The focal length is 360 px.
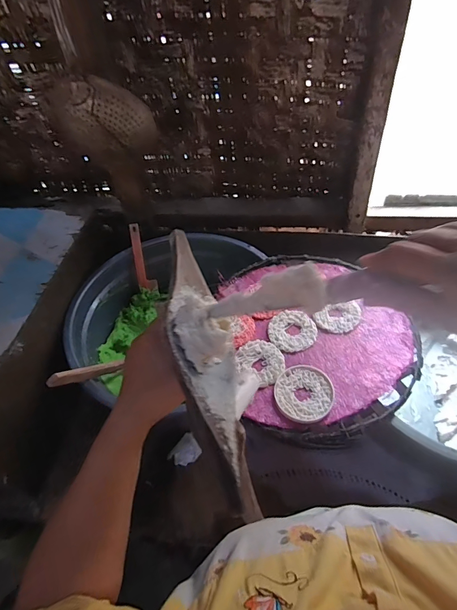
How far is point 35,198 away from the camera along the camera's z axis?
102.4cm

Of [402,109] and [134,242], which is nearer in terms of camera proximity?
[134,242]

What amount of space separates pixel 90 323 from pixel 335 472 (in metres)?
0.529

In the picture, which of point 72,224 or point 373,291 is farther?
point 72,224

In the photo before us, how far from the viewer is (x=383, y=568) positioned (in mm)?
279

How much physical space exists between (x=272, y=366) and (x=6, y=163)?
34.79 inches

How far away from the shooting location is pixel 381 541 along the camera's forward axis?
0.304 m

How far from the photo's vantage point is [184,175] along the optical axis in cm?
94.0

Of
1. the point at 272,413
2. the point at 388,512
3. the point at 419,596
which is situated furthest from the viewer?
the point at 272,413

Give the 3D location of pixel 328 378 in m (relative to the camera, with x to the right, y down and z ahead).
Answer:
(0.150, 0.111, 0.545)

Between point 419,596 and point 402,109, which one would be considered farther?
point 402,109

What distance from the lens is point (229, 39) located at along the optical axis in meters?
0.707

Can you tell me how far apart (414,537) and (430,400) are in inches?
18.02

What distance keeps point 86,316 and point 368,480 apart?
0.591 metres

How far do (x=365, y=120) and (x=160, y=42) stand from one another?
0.429m

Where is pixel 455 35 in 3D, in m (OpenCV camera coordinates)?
(0.588, -0.698, 0.944)

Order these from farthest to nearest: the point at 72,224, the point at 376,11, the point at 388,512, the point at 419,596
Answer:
the point at 72,224
the point at 376,11
the point at 388,512
the point at 419,596

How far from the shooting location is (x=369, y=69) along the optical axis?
646mm

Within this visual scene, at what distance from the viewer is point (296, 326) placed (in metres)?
0.616

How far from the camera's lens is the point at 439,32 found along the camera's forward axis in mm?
964

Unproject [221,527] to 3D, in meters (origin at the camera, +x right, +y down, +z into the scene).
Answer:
(-0.011, 0.355, 0.581)

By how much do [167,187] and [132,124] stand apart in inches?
12.14

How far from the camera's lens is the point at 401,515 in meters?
0.341
